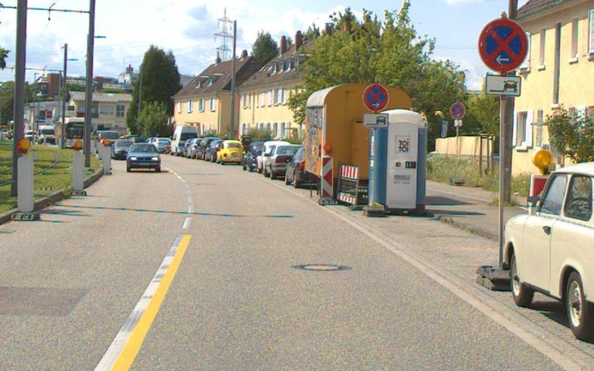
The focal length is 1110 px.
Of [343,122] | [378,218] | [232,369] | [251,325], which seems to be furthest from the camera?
[343,122]

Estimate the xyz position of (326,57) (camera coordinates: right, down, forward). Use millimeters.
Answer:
(2041, -8518, 77398)

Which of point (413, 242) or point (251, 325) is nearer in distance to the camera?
point (251, 325)

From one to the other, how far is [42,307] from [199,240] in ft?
24.7

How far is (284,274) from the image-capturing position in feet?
44.5

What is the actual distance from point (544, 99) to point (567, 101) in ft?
8.21

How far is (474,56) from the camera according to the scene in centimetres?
1251

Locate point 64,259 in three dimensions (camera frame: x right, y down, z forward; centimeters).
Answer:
(-308, 93, 1485)

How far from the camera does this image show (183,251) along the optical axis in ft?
54.3

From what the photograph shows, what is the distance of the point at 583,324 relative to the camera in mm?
9158

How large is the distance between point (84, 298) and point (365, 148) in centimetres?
1835

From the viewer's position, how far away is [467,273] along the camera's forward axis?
13.4 m

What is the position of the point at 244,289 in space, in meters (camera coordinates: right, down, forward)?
(-0.56, 1.08, 12.06)

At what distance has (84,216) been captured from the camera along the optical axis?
2340 cm

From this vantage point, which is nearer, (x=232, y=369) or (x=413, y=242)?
(x=232, y=369)

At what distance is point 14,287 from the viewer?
1196 cm

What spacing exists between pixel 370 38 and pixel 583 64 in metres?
39.7

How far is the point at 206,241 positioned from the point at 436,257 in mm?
4175

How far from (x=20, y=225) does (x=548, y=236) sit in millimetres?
12917

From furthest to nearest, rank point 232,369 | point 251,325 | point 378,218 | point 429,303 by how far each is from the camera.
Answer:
point 378,218
point 429,303
point 251,325
point 232,369

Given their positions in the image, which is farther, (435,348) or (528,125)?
(528,125)

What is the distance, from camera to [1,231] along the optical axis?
62.8 feet

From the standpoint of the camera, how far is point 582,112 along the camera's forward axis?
36.4 m
